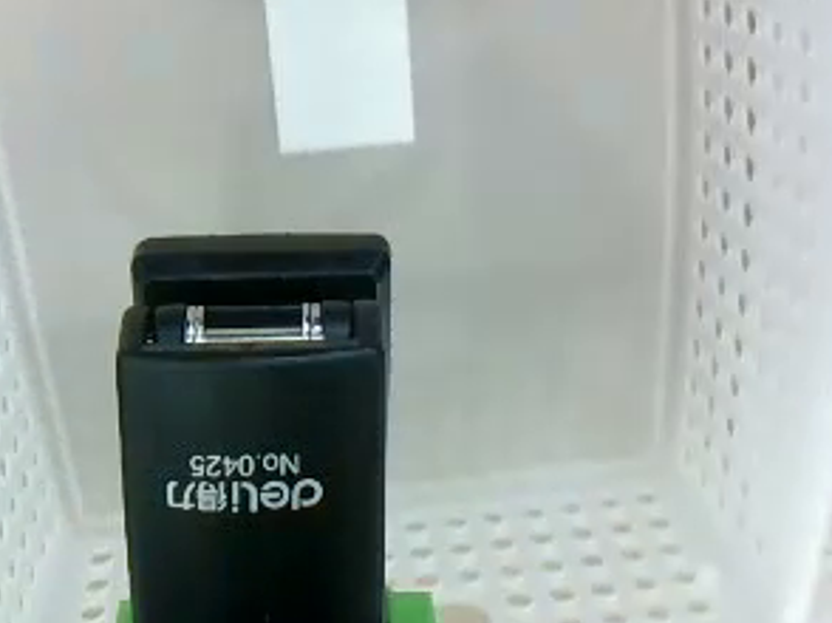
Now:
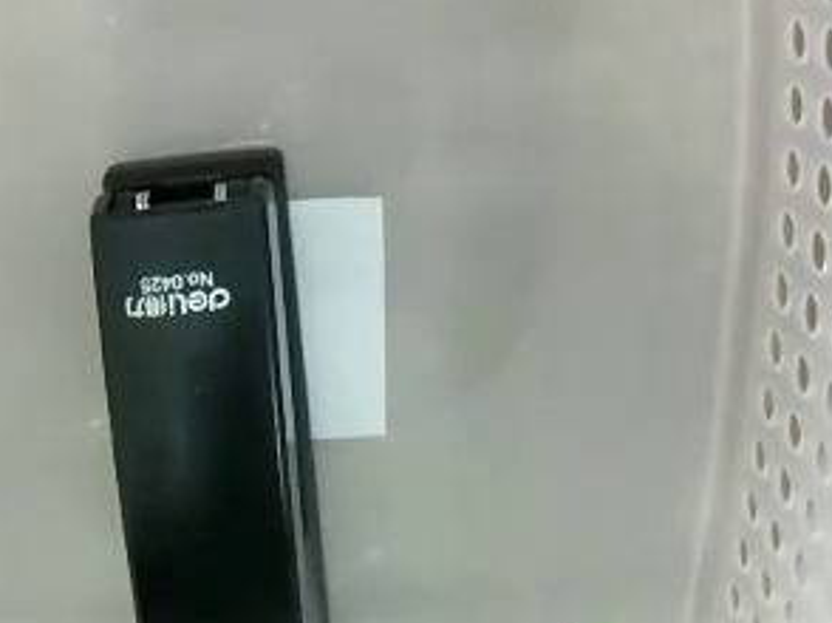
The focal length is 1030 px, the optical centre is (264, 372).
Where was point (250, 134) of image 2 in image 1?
out of view
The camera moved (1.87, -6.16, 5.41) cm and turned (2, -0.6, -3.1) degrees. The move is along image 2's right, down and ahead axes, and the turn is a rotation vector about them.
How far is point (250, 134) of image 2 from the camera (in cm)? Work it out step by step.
In image 1: out of view, so can't triangulate
Depth by eye ~ 18.3 cm
